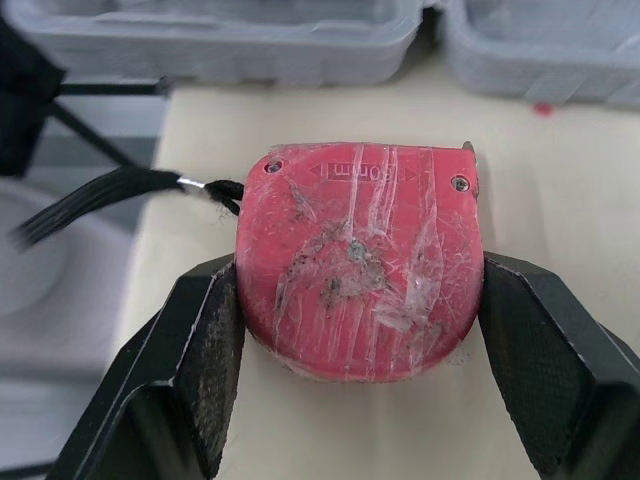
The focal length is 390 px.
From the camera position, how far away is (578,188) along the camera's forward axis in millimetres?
112

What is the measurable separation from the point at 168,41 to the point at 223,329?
0.08 metres

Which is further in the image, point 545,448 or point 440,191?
point 440,191

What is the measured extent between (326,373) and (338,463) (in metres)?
0.02

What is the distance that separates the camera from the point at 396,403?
0.09m

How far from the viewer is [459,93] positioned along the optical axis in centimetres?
12.1

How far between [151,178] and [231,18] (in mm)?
59

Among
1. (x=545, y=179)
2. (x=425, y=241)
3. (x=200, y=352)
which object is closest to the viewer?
(x=200, y=352)

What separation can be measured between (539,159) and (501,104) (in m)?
0.02

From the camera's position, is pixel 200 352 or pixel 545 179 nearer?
pixel 200 352

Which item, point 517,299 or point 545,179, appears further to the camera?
point 545,179

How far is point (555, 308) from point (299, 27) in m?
0.09

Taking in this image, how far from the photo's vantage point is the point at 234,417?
0.08 metres

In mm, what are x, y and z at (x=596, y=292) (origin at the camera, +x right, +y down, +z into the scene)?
(71, 13, 99)

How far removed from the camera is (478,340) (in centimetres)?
9.0

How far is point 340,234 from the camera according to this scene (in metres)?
0.09

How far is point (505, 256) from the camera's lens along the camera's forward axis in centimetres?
9.4

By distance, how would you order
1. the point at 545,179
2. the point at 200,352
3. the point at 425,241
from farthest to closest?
the point at 545,179 → the point at 425,241 → the point at 200,352

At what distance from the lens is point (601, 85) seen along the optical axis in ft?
0.37

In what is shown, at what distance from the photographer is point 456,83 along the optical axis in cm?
12.2

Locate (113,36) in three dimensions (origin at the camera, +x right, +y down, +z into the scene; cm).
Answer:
(-5.6, -5.5, 10.5)

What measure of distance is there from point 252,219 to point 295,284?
18mm

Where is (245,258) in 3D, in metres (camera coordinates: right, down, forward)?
(-0.017, 0.004, 0.088)
